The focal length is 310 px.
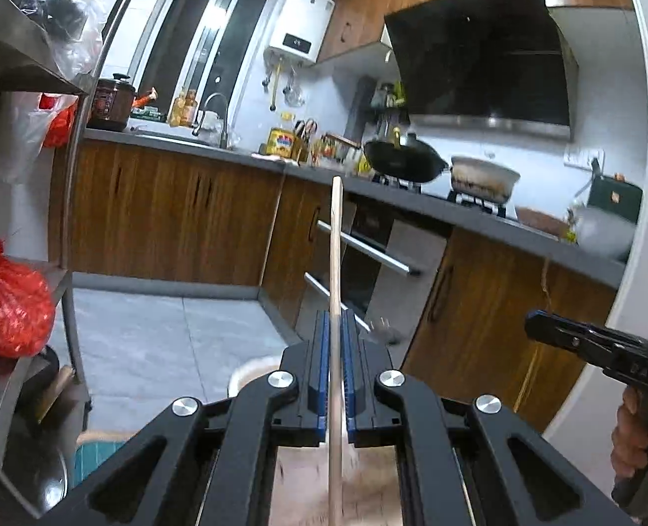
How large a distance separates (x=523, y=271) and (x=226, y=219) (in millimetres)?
1312

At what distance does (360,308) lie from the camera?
37.30 inches

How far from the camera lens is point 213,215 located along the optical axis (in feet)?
4.650

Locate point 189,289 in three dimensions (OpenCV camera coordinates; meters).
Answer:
(-0.703, 0.146, 1.491)

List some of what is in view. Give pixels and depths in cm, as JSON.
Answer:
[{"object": "wooden chopstick", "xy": [335, 259], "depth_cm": 15.3}]

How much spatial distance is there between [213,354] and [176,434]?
122.2cm

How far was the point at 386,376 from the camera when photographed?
0.081 meters

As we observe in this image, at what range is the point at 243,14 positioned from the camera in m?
1.574

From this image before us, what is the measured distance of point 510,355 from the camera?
520 millimetres

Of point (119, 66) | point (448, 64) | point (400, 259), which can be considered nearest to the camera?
point (400, 259)

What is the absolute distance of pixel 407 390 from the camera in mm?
74

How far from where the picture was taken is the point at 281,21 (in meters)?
1.480

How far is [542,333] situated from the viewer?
0.162m

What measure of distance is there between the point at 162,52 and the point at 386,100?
1.499 meters

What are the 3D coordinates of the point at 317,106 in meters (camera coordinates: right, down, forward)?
(-0.049, -1.019, 1.813)

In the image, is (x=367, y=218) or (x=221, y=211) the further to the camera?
(x=221, y=211)

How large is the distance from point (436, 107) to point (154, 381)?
1654mm

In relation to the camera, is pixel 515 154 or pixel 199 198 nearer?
pixel 515 154
